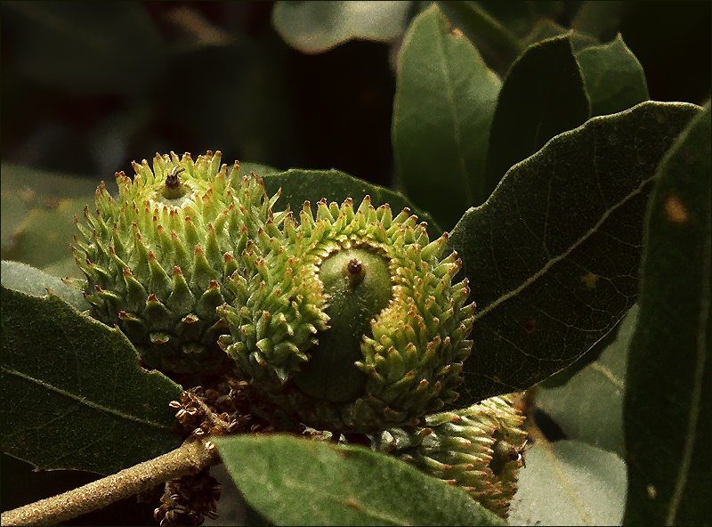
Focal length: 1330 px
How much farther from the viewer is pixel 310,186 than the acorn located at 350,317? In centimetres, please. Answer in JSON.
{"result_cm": 2.9}

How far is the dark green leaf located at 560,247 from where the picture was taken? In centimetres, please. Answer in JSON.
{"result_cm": 12.8}

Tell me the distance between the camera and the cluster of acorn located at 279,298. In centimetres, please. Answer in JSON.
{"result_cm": 11.9}

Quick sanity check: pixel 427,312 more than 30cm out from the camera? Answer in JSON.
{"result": false}

